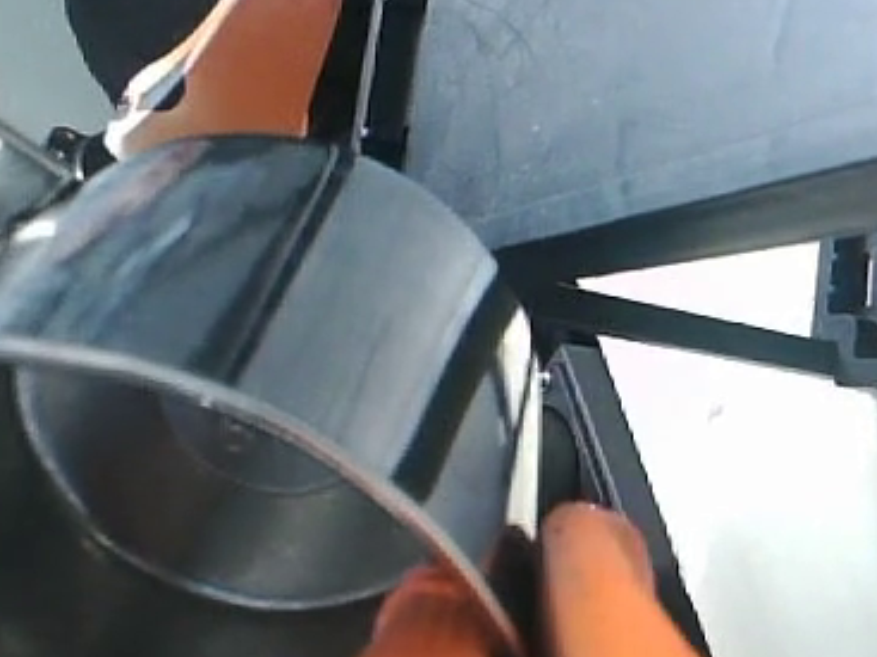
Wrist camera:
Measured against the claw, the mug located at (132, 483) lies left.
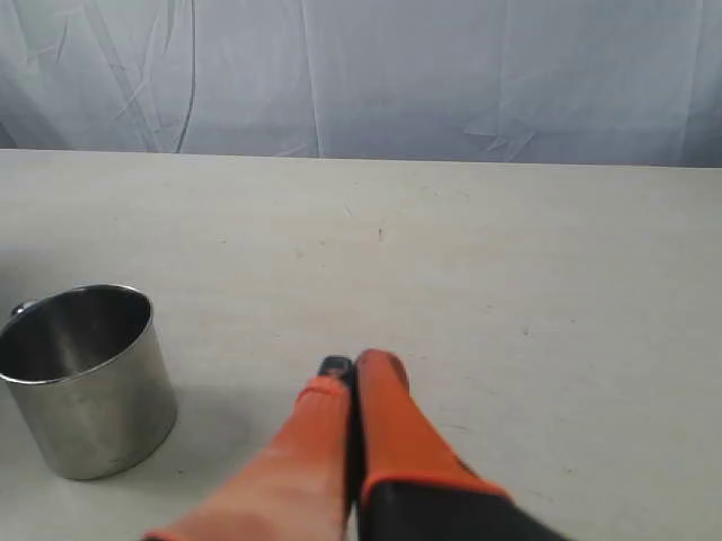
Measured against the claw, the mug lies left.
